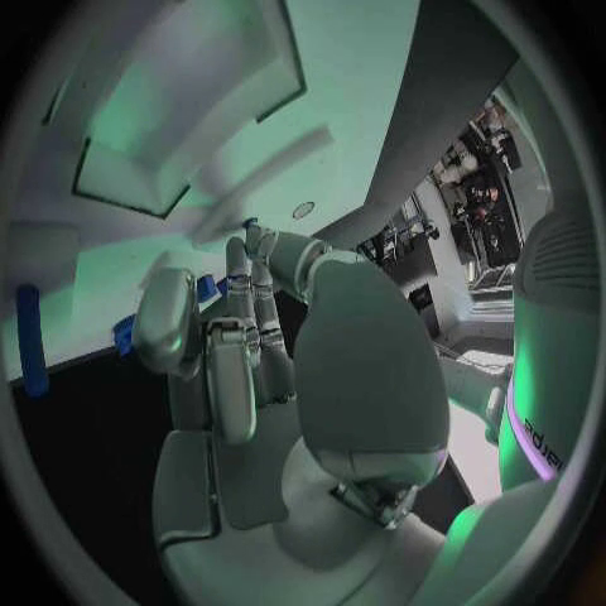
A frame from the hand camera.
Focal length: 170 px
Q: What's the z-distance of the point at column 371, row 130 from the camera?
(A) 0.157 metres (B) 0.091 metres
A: (B)
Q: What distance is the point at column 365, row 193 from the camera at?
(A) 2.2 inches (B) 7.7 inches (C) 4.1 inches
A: (B)
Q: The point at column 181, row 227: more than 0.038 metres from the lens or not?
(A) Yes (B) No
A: (A)
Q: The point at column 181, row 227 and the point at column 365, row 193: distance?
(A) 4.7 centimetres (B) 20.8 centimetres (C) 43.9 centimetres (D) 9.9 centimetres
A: (B)
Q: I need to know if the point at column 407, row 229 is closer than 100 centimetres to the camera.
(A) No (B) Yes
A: (A)
